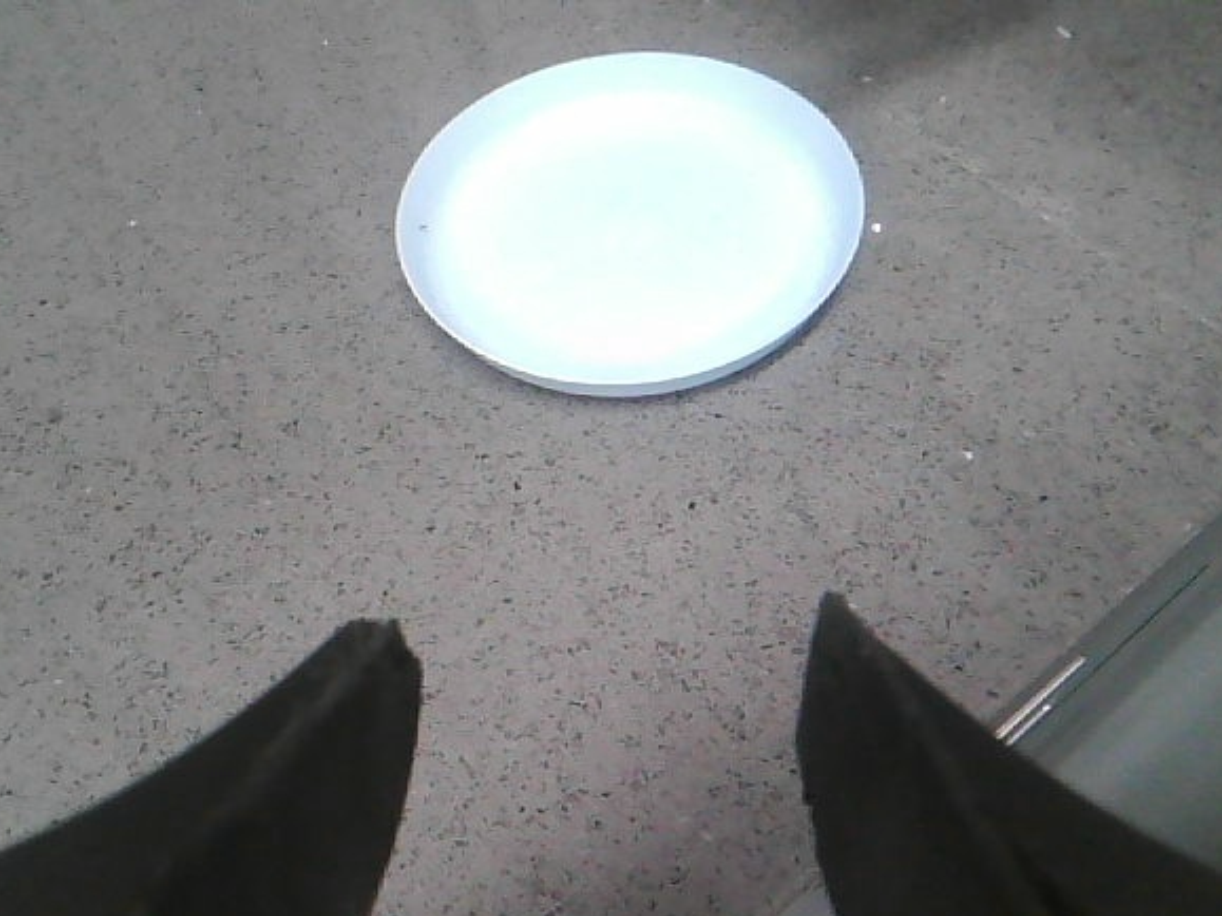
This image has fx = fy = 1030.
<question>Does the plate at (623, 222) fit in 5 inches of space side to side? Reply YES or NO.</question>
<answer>NO</answer>
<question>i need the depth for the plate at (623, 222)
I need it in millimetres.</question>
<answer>I'd say 425 millimetres.</answer>
